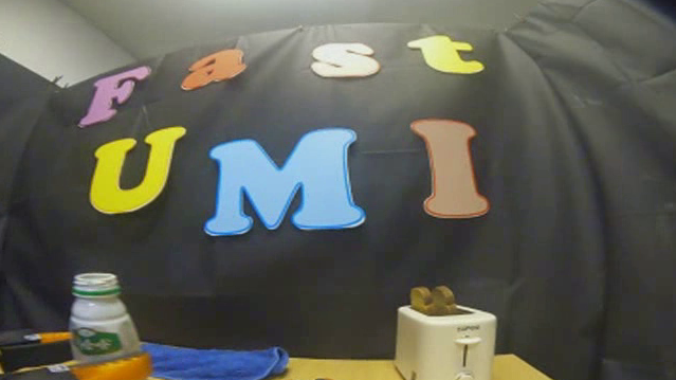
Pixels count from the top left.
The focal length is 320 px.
How much distance separates the camera from pixel (219,145)? Reply in plain English.
=> The picture puts pixel (219,145) at a depth of 75.1 centimeters.
Which is closer: pixel (207,341), pixel (168,60)? Reply in plain English.
=> Between pixel (207,341) and pixel (168,60), the one more in the foreground is pixel (207,341).
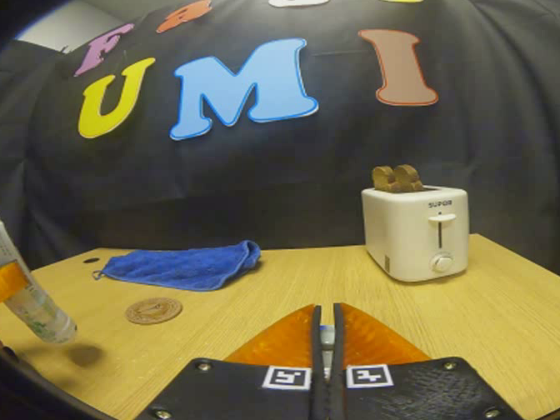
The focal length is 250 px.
How much distance separates the camera from pixel (442,257)? Reply in plain English.
=> The picture puts pixel (442,257) at a depth of 28.8 centimeters.
Which is closer: pixel (201,330), the white toaster near (415,232)? Reply in plain English.
=> Between pixel (201,330) and the white toaster near (415,232), the one more in the foreground is pixel (201,330).
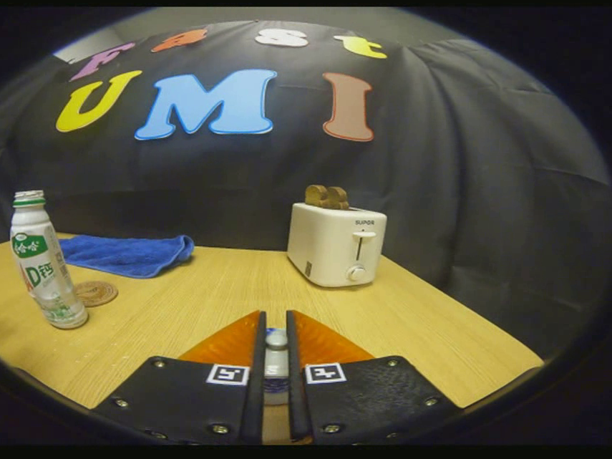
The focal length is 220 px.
How much distance separates the camera from pixel (254,298)? Reply in plain English.
=> The picture puts pixel (254,298) at a depth of 29.2 centimeters.
Which is closer: pixel (230,171), pixel (381,227)? Reply in plain English.
=> Between pixel (230,171) and pixel (381,227), the one more in the foreground is pixel (381,227).
